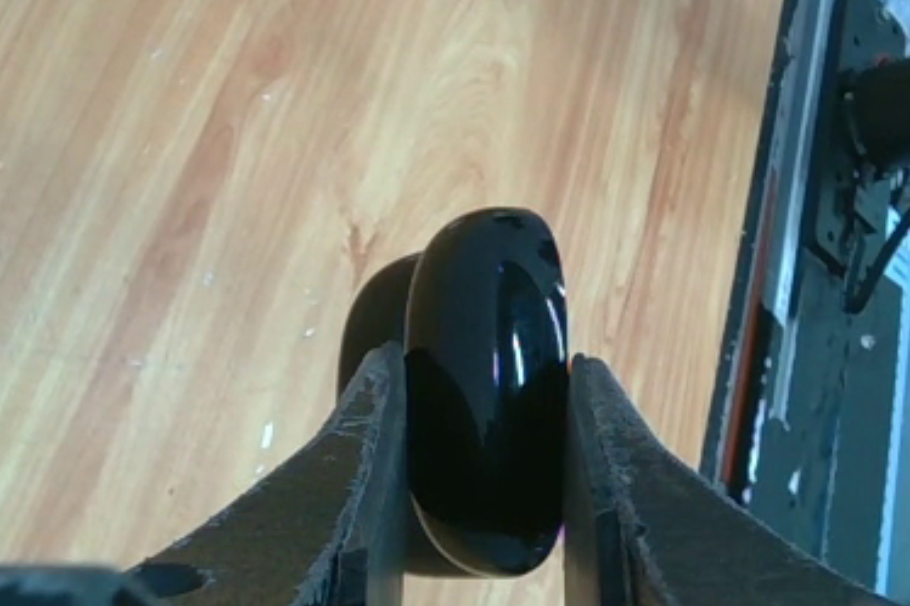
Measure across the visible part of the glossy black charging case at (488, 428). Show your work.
Physical span ≈ 5.1 cm
Edge pixels: (481, 210), (493, 578)
Apparent span = √((493 - 481)² + (578 - 210)²) = 368 px
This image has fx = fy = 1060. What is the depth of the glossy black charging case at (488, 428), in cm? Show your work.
Distance = focal length × physical span / apparent span = 1060 × 5.1 / 368 = 14.7 cm
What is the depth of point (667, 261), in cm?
49.9
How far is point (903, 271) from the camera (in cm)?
64.6
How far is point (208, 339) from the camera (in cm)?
33.5
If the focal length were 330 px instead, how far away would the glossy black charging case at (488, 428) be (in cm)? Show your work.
Distance = focal length × physical span / apparent span = 330 × 5.1 / 368 = 4.6 cm
